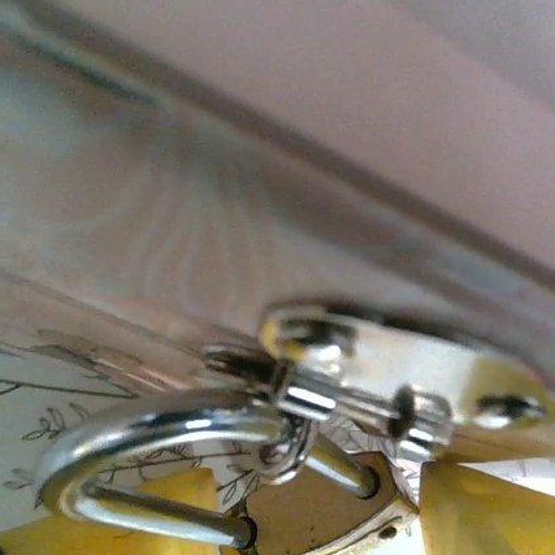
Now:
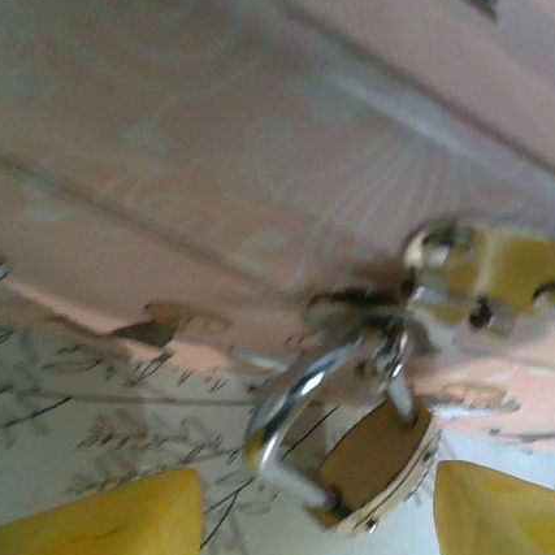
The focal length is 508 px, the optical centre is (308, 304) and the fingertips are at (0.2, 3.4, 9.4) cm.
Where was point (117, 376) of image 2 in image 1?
[72, 368]
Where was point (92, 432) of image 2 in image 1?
[42, 422]
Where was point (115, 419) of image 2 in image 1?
[67, 410]
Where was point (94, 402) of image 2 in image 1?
[45, 390]
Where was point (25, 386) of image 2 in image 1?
out of view
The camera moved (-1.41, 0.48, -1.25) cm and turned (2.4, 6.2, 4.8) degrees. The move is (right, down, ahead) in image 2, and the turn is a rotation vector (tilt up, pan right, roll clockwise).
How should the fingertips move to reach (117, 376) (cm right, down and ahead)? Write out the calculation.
Match in image 1: (72, 368)
Lens distortion: small
With the camera's turn undone = (72, 368) rotated by (-2.4, -6.2, -4.8) degrees = (7, 417)
Disparity in x = 7 - 117 = -110 px
Pixels from centre = 7 - 308 = -301 px
Depth = (focal length · move right - pixels from centre · move ahead) / disparity = (508 · (-1.41) - (-301) · (-1.25)) / (-110) = (-716.28 - 376.25) / (-110) = -1092.53 / (-110) = 9.9 cm
Right of the camera = (x - centre x) · depth / focal length = (117 - 308) · 9.9 / 508 = -3.7 cm
Down from the camera = (y - centre y) · depth / focal length = (376 - 304) · 9.9 / 508 = 1.4 cm
From the fingertips = (right, down, depth) - fingertips = (-3.7, 1.4, 9.9) - (0.2, 3.4, 9.4) = (-3.9, -2.0, 0.5) cm
Between the fingers? maybe
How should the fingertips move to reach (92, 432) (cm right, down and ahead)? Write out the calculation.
Match in image 1: (42, 422)
Lens distortion: small
With the camera's turn undone = (42, 422) rotated by (-2.4, -6.2, -4.8) degrees = (-23, 479)
Disparity in x = -23 - 92 = -115 px
Pixels from centre = -23 - 308 = -331 px
Depth = (focal length · move right - pixels from centre · move ahead) / disparity = (508 · (-1.41) - (-331) · (-1.25)) / (-115) = (-716.28 - 413.75) / (-115) = -1130.03 / (-115) = 9.8 cm
Right of the camera = (x - centre x) · depth / focal length = (92 - 308) · 9.8 / 508 = -4.2 cm
Down from the camera = (y - centre y) · depth / focal length = (432 - 304) · 9.8 / 508 = 2.5 cm
From the fingertips = (right, down, depth) - fingertips = (-4.2, 2.5, 9.8) - (0.2, 3.4, 9.4) = (-4.4, -0.9, 0.4) cm
Between the fingers? maybe
